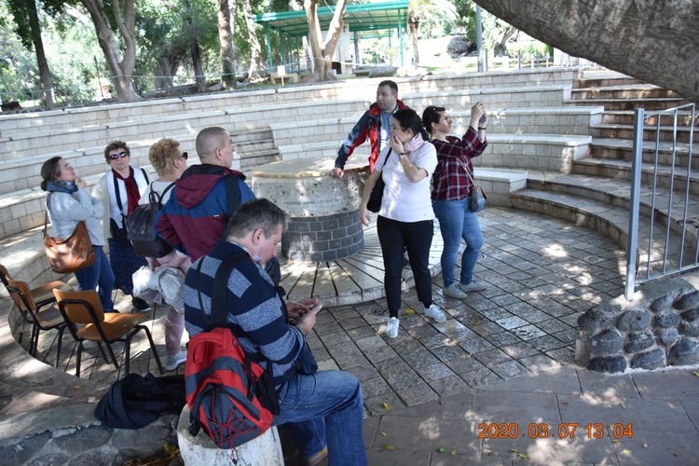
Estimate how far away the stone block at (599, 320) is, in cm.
356.4
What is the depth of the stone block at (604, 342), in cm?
354.7
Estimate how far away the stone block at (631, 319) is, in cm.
354.5
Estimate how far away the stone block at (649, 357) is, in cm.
358.2
